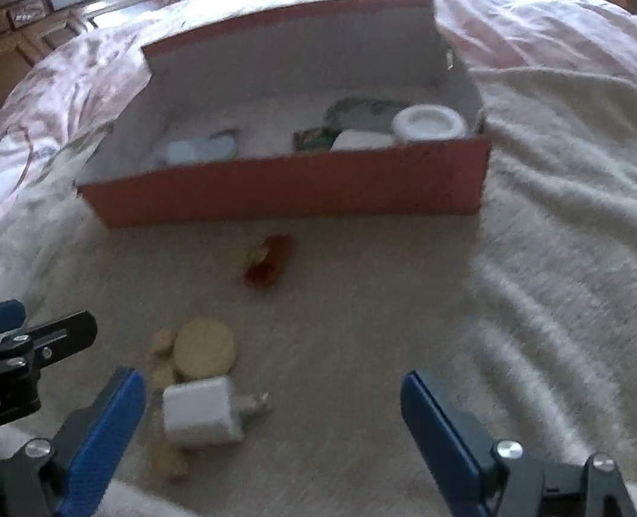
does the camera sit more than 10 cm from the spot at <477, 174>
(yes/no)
Yes.
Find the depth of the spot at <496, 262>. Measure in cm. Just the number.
18
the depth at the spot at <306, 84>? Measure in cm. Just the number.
32
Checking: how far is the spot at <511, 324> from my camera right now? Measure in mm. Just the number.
159
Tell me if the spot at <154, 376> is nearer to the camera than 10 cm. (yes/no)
No.
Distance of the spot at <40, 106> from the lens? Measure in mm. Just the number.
476
